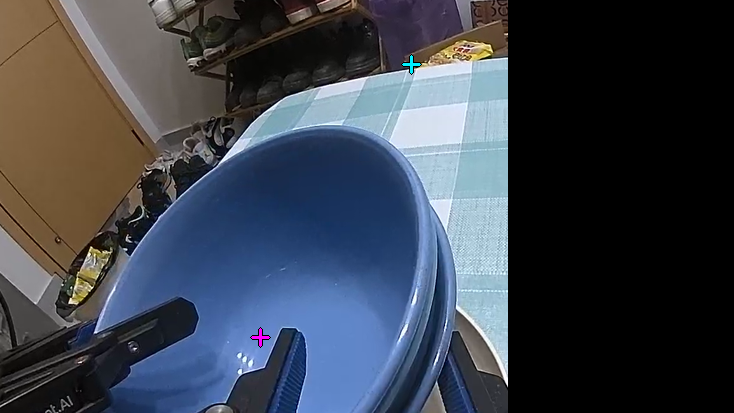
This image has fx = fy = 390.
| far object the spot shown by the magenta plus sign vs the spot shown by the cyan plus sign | the spot shown by the cyan plus sign |
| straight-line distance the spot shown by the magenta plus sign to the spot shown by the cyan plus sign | 87 centimetres |
